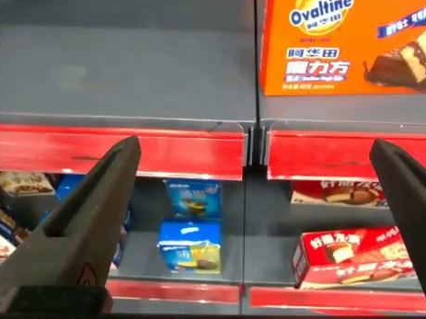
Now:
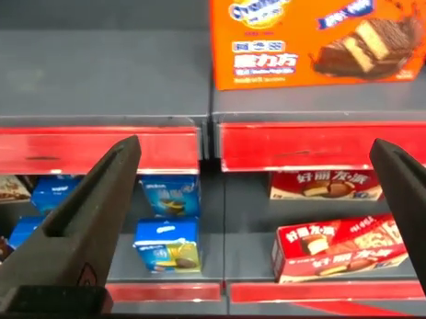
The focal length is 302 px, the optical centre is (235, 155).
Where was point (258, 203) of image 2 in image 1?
[279, 207]
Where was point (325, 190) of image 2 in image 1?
[348, 197]
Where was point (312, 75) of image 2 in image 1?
[362, 84]
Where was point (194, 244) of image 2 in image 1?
[218, 246]
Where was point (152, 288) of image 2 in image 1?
[172, 287]
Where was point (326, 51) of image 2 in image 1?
[381, 60]
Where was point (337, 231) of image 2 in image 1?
[362, 239]
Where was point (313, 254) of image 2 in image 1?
[338, 262]
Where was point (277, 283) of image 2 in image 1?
[297, 289]
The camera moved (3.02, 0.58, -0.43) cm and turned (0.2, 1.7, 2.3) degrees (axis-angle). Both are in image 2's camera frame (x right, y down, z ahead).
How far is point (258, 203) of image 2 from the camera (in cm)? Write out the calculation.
In image 1: (279, 207)
Lens distortion: small
Without the rotation = (279, 207) rotated by (-0.2, -1.7, -2.3) degrees = (272, 206)
Parallax in x = 272 - 258 = 14 px
Pixels from centre = 272 - 235 = 37 px
Depth = (focal length * move right - pixels from centre * move ahead) / parallax = (302 * 3.02 - 37 * (-0.43)) / 14 = (912.04 - (-15.91)) / 14 = 927.95 / 14 = 66.3 cm
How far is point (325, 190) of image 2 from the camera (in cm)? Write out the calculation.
In image 1: (348, 197)
Lens distortion: small
Without the rotation = (348, 197) rotated by (-0.2, -1.7, -2.3) degrees = (340, 193)
Parallax in x = 340 - 325 = 15 px
Pixels from centre = 340 - 235 = 105 px
Depth = (focal length * move right - pixels from centre * move ahead) / parallax = (302 * 3.02 - 105 * (-0.43)) / 15 = (912.04 - (-45.15)) / 15 = 957.19 / 15 = 63.8 cm
